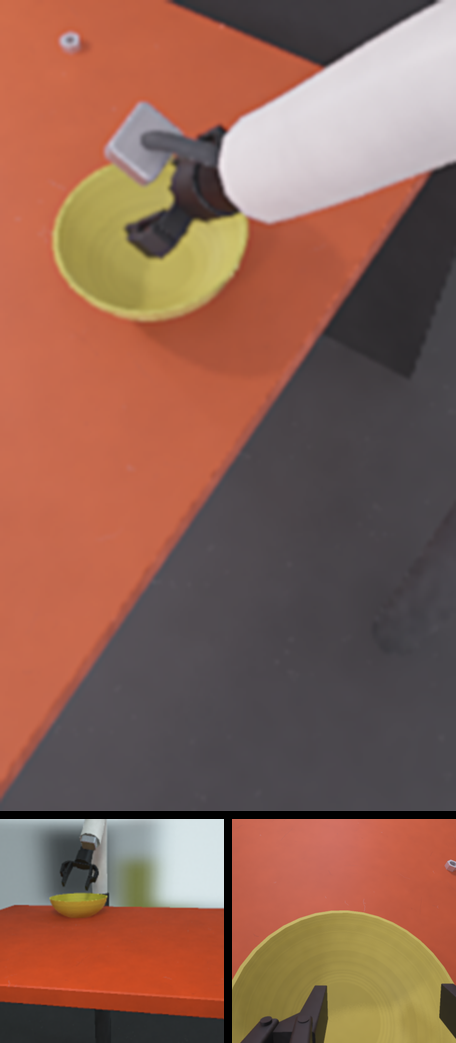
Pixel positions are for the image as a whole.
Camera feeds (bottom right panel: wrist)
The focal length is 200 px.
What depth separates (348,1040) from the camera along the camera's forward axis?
7.33 inches

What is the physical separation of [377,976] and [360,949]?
3.5 cm

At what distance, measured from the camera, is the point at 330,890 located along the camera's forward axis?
0.294 metres

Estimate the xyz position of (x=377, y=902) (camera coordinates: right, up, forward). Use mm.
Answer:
(50, 43, 294)

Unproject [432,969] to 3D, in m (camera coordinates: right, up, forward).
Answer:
(0.084, -0.037, 0.185)

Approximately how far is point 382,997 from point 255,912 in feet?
0.603

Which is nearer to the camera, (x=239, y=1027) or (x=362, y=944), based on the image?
(x=239, y=1027)

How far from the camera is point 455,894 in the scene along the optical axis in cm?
32.8

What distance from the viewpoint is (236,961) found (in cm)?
21.8

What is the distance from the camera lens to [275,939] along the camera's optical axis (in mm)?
176

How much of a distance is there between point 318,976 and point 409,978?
95 mm

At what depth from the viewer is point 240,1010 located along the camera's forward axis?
152 millimetres

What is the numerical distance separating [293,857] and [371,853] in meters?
0.137

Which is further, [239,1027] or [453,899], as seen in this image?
[453,899]

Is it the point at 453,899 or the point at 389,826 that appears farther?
the point at 389,826

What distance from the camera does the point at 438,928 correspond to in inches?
11.13

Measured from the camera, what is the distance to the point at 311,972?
210mm
